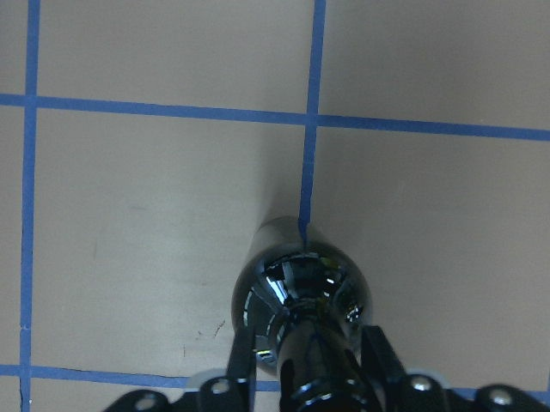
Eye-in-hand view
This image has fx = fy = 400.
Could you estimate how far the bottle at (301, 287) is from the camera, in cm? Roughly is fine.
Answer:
Approx. 18 cm.
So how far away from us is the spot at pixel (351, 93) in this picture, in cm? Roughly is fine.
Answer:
Approx. 34 cm.
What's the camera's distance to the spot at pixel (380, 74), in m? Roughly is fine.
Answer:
Approx. 0.34 m.
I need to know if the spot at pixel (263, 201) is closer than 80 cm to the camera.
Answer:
Yes.
